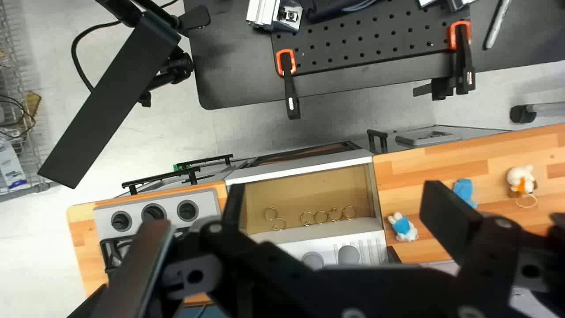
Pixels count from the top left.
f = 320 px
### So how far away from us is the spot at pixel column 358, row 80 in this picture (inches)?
It's about 25.8 in away.

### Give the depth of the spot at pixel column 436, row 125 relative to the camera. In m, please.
I'd estimate 1.229 m.

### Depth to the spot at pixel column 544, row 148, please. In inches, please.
Estimated at 25.6 in.

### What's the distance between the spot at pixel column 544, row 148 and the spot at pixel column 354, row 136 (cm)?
Estimated: 67.0 cm.

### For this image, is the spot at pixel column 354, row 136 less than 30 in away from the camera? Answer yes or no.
no

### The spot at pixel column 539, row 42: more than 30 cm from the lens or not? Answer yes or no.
yes

